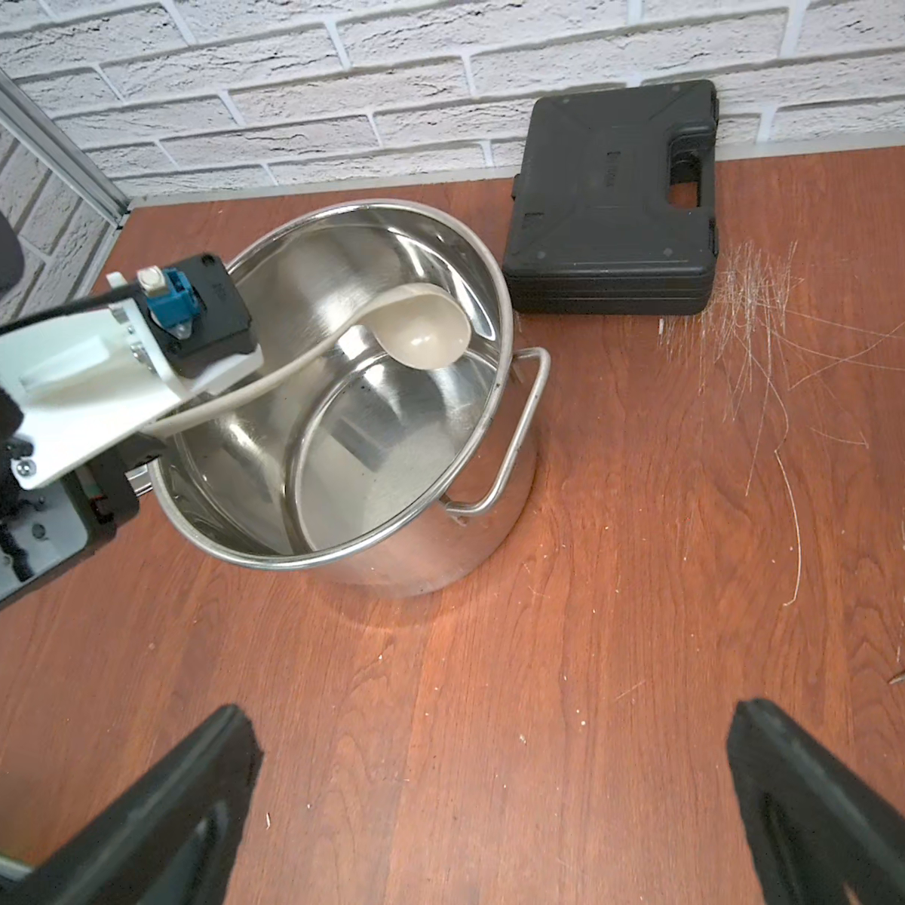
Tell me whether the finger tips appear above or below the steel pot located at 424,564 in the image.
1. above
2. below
2. below
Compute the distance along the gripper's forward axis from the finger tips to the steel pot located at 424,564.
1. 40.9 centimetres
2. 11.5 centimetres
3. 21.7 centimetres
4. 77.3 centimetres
3. 21.7 centimetres
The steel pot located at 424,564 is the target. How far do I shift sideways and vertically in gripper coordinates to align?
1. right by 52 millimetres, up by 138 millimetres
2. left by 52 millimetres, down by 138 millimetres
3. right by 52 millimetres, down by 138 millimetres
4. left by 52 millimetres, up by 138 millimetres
2. left by 52 millimetres, down by 138 millimetres
